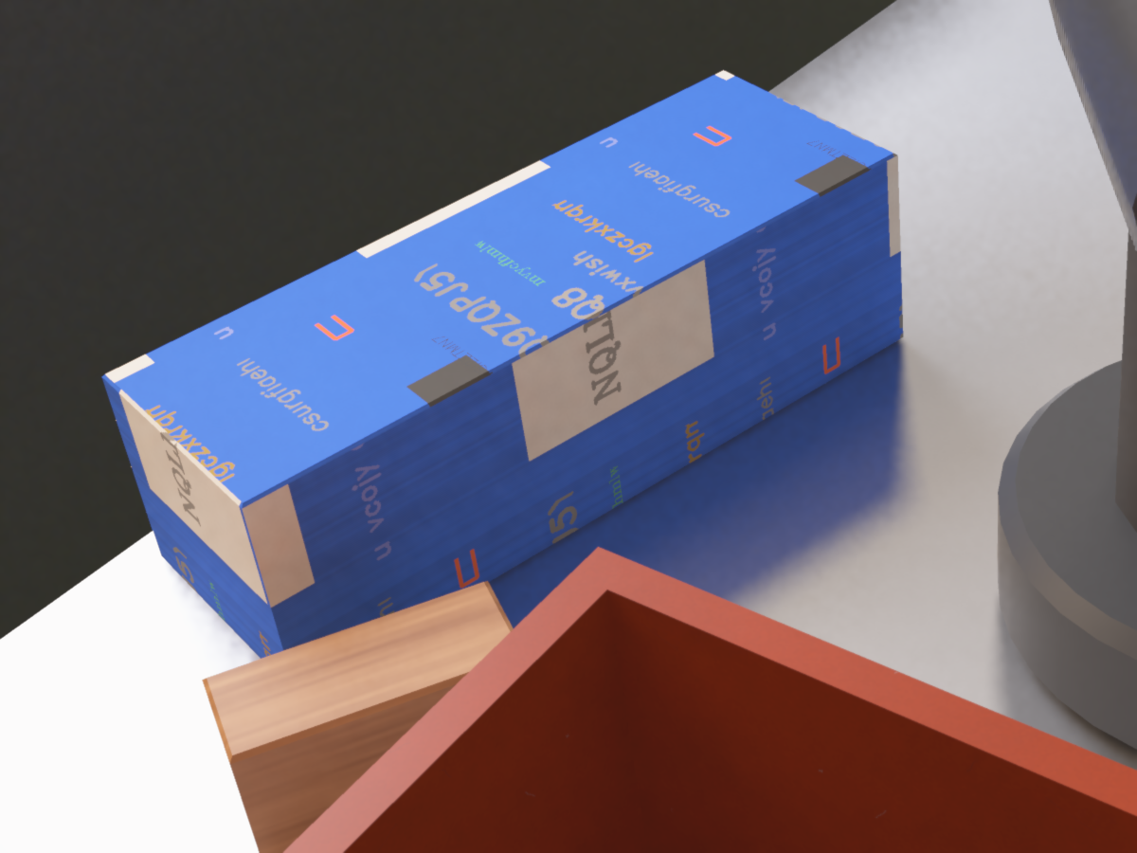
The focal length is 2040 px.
Seen from the camera, of the box at (513,362) and point (871,135) the further one is point (871,135).
The distance from the box at (513,362) to point (571,676) is 16.9 centimeters.
Straight-line distance, point (351,587) to the block at (342,705): 5.5 centimeters.
